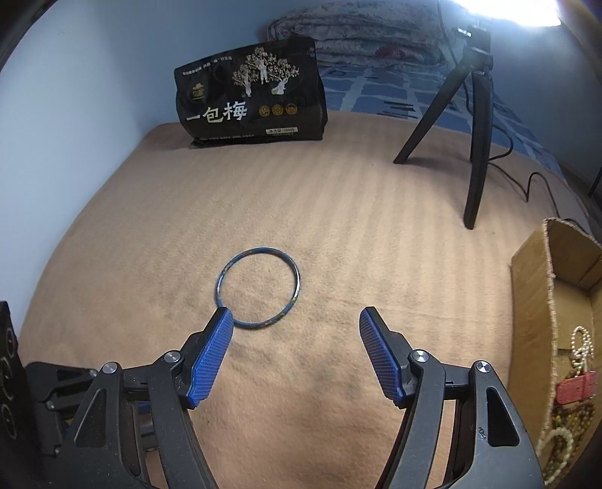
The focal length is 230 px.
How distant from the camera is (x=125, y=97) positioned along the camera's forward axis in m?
0.346

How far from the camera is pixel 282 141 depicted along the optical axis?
1.033ft

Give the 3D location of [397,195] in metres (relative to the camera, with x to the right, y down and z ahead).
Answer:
(0.104, -0.057, 0.218)

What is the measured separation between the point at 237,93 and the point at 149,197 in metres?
0.200

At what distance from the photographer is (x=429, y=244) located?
0.178 metres

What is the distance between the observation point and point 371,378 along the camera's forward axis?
0.417 feet

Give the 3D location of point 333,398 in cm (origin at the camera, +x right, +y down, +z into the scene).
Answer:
(2.3, 9.4, 12.3)

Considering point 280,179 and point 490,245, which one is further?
point 280,179

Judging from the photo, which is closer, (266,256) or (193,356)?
(193,356)

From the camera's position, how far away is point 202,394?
6.9 centimetres

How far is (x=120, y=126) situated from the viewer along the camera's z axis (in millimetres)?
371

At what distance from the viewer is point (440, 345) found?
5.07 inches

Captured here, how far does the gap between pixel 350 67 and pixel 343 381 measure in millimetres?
969

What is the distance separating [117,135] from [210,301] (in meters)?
0.511

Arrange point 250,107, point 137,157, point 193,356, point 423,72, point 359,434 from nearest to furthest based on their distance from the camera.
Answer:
point 193,356 < point 359,434 < point 250,107 < point 137,157 < point 423,72

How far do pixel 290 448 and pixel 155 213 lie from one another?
29.8 centimetres

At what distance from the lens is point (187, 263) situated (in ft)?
0.677
